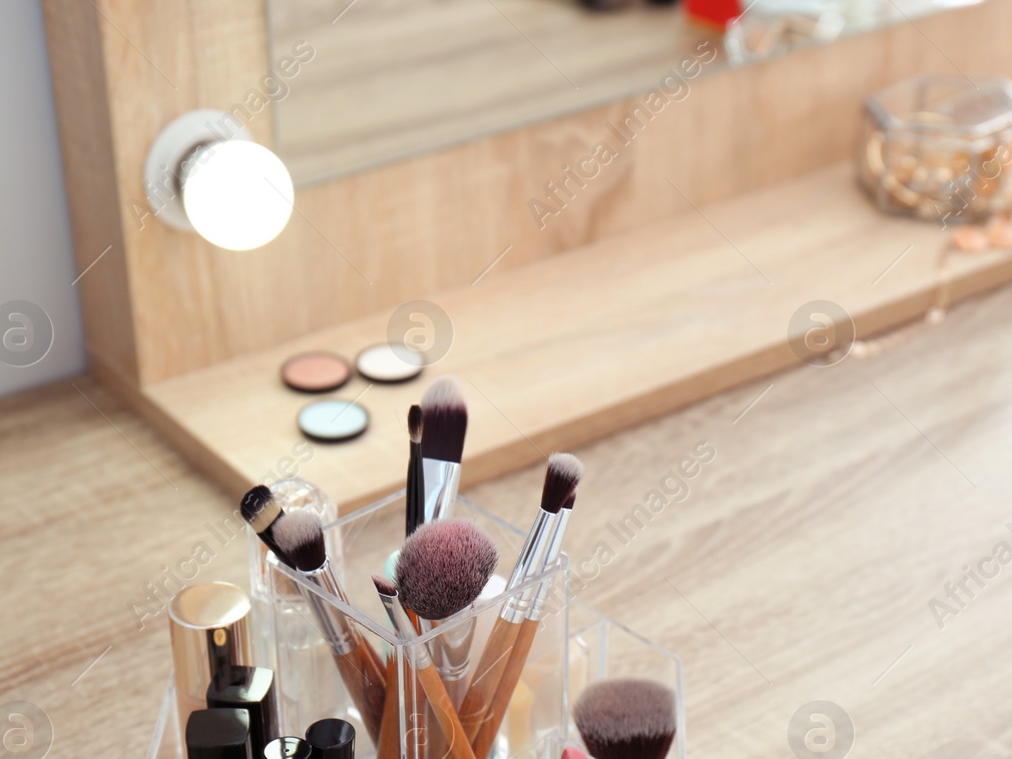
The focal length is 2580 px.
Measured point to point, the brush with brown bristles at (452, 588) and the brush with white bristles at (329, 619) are 52 millimetres apart.
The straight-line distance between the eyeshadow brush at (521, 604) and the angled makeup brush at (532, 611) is 5 millimetres.
